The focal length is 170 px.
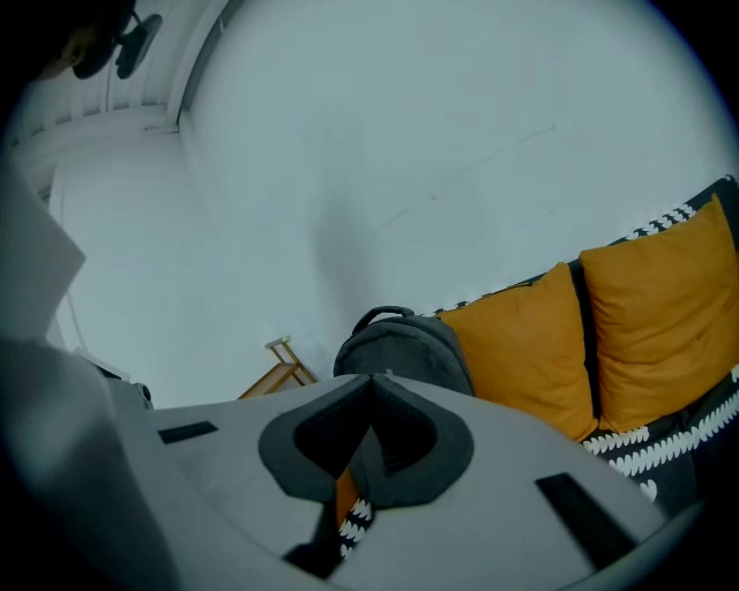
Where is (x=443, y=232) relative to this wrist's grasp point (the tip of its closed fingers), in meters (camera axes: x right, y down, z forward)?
(0.190, -0.200, 0.298)

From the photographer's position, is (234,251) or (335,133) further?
(234,251)

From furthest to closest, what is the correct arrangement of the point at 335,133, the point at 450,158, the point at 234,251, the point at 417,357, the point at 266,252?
the point at 234,251
the point at 266,252
the point at 335,133
the point at 450,158
the point at 417,357

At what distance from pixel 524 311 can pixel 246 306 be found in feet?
3.840

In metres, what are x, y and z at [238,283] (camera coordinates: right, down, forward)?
(-0.761, -0.047, 0.872)

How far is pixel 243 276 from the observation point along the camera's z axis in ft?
2.956

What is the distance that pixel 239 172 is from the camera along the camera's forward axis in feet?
1.962

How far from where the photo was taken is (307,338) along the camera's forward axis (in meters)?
0.907

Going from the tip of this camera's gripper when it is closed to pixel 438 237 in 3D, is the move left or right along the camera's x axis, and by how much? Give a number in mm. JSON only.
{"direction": "right", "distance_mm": 179}

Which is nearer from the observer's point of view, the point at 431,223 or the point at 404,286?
the point at 431,223

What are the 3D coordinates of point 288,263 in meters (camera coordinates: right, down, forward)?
(-0.354, -0.119, 0.708)

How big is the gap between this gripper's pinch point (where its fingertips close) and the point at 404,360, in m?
0.217

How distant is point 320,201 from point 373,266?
271 mm

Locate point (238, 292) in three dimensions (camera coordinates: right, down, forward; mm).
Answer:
(-751, 7, 861)

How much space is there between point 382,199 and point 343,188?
0.127 metres

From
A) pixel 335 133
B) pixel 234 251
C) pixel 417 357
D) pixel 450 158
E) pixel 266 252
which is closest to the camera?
pixel 417 357

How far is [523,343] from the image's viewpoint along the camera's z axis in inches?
10.33

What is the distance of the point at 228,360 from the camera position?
714mm

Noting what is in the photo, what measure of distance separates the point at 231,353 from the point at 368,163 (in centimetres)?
103.0

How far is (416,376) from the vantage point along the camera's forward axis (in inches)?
11.26

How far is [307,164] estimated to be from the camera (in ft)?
1.545

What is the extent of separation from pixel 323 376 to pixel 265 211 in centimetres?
96.2

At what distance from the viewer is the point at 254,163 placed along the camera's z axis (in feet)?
1.790

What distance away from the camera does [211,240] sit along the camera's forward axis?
0.804 metres

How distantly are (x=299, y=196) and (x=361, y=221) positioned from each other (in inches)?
10.05

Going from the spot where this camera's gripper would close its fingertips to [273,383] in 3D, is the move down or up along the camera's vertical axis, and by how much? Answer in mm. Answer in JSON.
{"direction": "down", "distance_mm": 338}
